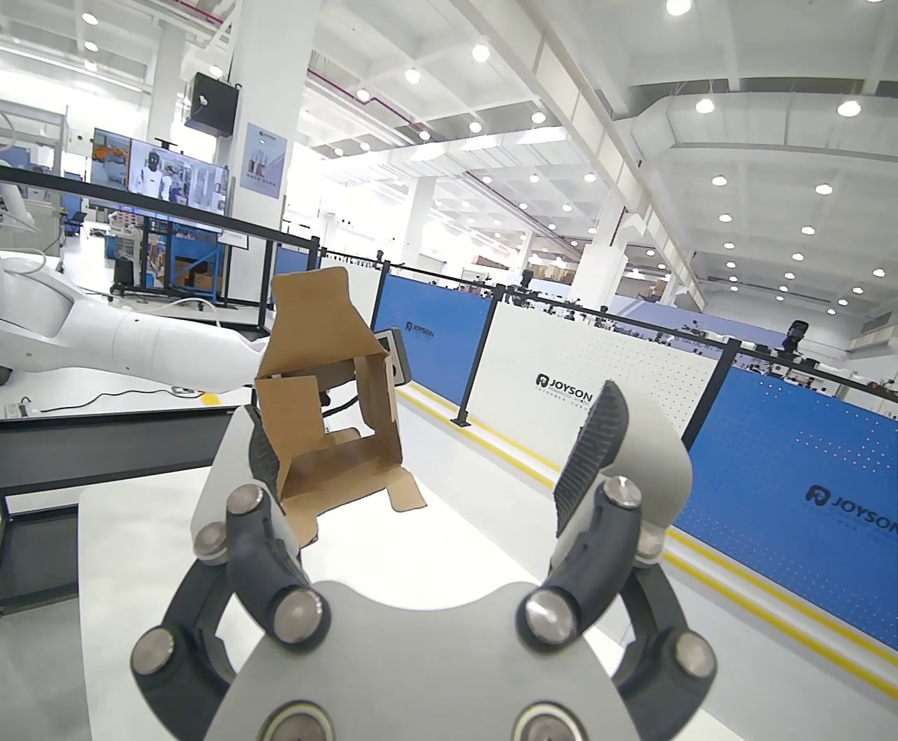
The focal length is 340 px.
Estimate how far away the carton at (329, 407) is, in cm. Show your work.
Actual span ~ 13.7 cm
Endpoints: (296, 273), (352, 501)
Span in the image = sqrt((352 - 296)**2 + (501 - 273)**2) = 235 px
Distance = focal length * actual span / span in the image = 340 * 13.7 / 235 = 19.8 cm
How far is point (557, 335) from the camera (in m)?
2.065
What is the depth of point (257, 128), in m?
3.330
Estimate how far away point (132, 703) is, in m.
0.295
